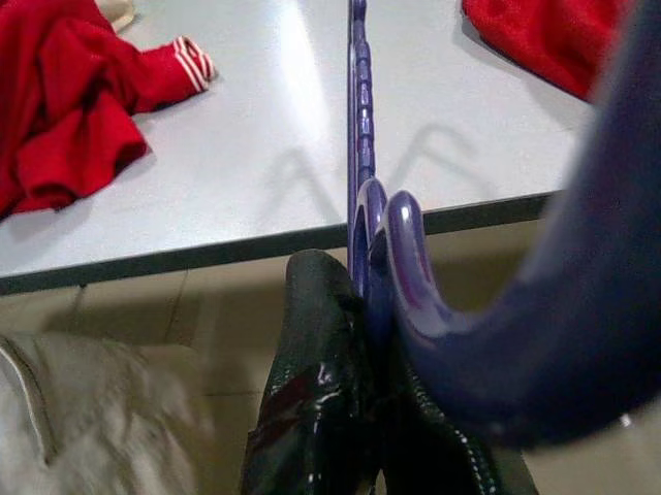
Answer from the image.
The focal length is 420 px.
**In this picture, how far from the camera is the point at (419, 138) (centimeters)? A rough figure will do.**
Looks like 26 centimeters.

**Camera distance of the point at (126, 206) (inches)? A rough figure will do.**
Somewhere near 11 inches.

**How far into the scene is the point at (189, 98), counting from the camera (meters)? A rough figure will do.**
That's 0.33 meters.

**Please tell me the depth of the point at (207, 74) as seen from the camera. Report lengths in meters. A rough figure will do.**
It's roughly 0.33 meters from the lens.

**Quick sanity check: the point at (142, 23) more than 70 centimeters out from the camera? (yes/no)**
No.

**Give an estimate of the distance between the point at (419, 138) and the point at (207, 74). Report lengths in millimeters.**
~183 millimeters

